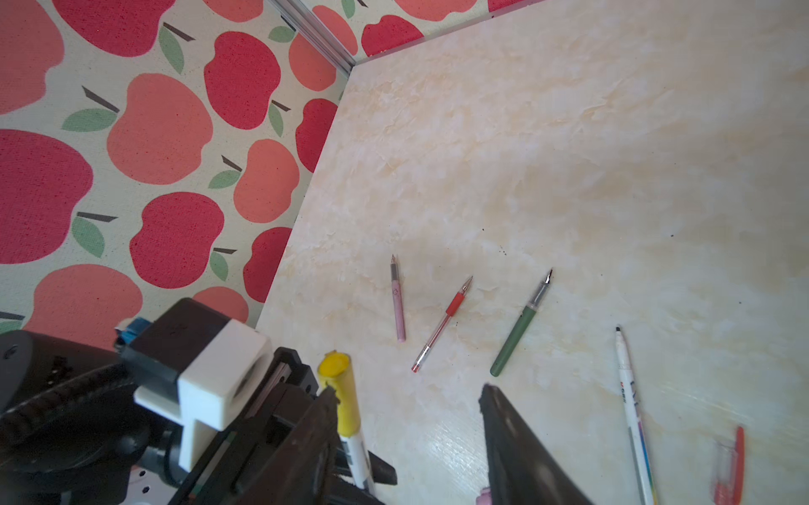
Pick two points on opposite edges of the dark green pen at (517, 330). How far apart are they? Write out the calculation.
Real span ≈ 12.2 cm
Edges: (492, 375), (552, 272)
Apparent span = √((552 - 492)² + (375 - 272)²) = 119 px
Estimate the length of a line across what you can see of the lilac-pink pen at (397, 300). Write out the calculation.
Real span ≈ 12.1 cm
Edges: (393, 255), (401, 341)
Apparent span = √((401 - 393)² + (341 - 255)²) = 86 px
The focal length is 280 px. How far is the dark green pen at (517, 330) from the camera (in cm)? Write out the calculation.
Depth = focal length × real span / apparent span = 280 × 12.2 / 119 = 28.7 cm
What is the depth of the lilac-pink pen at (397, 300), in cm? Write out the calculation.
Depth = focal length × real span / apparent span = 280 × 12.1 / 86 = 39.4 cm
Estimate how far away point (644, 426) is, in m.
0.231
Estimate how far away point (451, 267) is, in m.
0.383
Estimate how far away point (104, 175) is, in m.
0.480
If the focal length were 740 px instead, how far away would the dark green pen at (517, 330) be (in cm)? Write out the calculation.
Depth = focal length × real span / apparent span = 740 × 12.2 / 119 = 75.9 cm
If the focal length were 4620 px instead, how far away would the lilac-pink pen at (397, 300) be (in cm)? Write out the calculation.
Depth = focal length × real span / apparent span = 4620 × 12.1 / 86 = 650.0 cm
